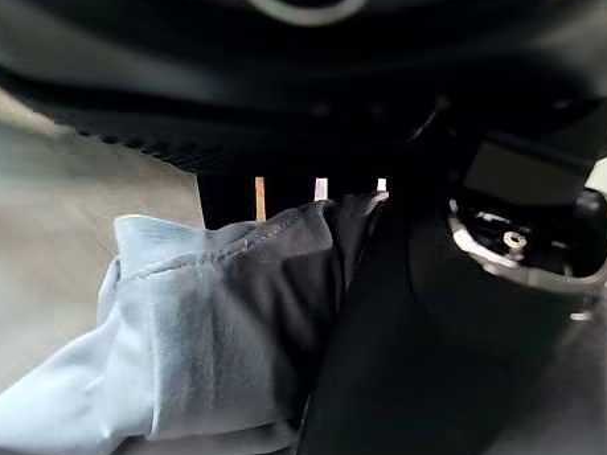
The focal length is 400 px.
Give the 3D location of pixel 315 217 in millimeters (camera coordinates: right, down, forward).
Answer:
(3, -2, 90)

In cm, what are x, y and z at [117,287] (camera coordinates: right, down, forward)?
(-4.2, 1.4, 9.4)

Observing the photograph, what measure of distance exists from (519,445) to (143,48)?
0.101 meters

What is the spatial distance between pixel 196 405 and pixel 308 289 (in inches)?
1.36

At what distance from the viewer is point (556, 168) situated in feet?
0.218

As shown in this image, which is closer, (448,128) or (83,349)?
(448,128)

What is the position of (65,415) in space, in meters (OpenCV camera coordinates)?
(-0.060, 0.048, 0.102)

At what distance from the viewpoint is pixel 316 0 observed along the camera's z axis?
51 millimetres

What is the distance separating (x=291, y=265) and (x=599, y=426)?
72mm

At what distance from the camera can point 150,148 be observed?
0.251 ft

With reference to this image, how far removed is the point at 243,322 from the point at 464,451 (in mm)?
54

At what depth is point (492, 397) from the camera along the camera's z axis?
2.84 inches

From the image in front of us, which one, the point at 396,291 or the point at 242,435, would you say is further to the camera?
the point at 242,435

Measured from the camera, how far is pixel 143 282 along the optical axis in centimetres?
8.6

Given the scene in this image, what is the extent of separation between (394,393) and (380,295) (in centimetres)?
2.0

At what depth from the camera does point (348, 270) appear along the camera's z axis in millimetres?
88

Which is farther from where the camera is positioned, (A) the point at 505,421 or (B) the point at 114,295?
(B) the point at 114,295

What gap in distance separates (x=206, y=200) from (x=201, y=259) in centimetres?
2.3

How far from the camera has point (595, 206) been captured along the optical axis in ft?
0.229

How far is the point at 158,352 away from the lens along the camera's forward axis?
0.083 m

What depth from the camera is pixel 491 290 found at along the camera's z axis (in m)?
0.062
